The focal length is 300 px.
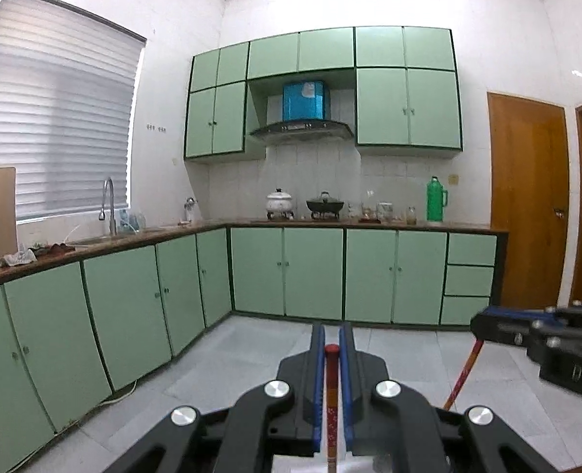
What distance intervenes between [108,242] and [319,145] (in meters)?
1.940

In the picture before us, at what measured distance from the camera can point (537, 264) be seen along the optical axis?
2063 millimetres

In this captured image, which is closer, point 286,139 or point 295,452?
point 295,452

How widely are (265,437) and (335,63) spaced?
246.1 centimetres

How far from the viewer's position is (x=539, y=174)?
1976mm

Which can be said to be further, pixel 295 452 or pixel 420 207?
pixel 420 207

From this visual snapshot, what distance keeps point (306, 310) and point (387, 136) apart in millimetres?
1448

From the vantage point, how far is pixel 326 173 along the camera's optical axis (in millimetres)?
2626

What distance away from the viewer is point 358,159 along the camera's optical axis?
252.3 centimetres

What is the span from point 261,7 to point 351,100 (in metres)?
1.646

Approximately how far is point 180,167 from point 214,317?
1367 mm

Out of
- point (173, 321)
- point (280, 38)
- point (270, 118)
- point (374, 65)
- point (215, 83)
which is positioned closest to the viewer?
point (173, 321)

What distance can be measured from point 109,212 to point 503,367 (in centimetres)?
268.1

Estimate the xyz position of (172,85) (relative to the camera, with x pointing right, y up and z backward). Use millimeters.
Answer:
(-1102, 1351, -2295)

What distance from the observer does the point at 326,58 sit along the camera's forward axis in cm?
206.5

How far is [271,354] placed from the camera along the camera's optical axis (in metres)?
1.788

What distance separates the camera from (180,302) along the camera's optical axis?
69.48 inches

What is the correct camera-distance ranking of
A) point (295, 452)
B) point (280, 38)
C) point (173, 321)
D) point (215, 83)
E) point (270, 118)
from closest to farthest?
point (295, 452), point (173, 321), point (280, 38), point (215, 83), point (270, 118)

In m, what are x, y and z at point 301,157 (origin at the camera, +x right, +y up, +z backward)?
(0.089, 0.727, -2.688)

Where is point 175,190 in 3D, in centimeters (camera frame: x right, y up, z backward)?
(-103.7, 41.9, -252.5)

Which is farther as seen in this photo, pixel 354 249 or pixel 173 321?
pixel 354 249

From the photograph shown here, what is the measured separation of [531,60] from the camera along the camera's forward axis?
1.825 m

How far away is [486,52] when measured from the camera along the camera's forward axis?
1.987 metres
